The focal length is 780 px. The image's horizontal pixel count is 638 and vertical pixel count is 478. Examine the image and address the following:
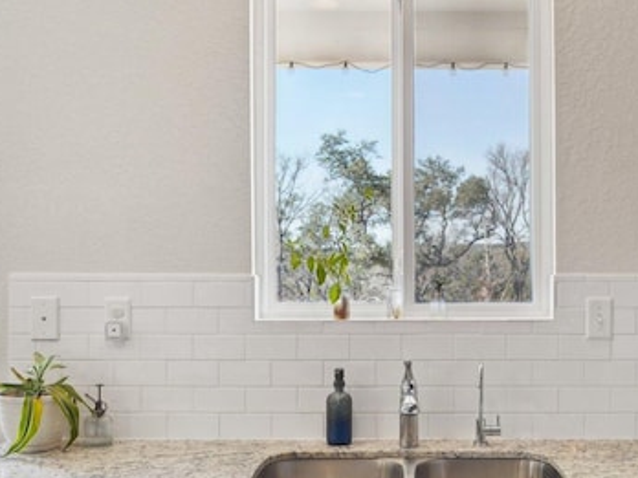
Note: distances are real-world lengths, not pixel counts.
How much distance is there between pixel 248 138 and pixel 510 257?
0.89 meters

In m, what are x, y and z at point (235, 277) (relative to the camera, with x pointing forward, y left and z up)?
(2.39, 0.25, -0.12)

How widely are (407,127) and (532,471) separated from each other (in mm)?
1101

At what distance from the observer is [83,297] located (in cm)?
244

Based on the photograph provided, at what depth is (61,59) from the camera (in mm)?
2471

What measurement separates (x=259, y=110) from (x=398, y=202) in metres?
0.52

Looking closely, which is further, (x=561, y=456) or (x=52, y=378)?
(x=52, y=378)

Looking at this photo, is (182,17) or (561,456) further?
(182,17)

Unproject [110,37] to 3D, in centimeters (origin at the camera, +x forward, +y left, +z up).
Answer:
(245, 62, 60)

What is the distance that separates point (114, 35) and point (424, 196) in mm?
1052

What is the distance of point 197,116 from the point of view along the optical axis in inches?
95.4

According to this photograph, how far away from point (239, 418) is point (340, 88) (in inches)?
42.0

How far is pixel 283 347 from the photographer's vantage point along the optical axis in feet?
7.75

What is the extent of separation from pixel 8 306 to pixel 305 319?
89cm

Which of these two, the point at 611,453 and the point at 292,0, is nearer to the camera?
the point at 611,453

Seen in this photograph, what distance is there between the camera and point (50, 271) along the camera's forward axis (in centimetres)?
247

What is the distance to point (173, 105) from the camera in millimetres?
2432

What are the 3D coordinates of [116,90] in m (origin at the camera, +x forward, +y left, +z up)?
(2.45, 0.60, 0.44)

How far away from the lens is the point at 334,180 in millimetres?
2495

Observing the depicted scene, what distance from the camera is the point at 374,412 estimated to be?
91.3 inches

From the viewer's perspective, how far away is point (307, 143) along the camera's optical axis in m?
2.52
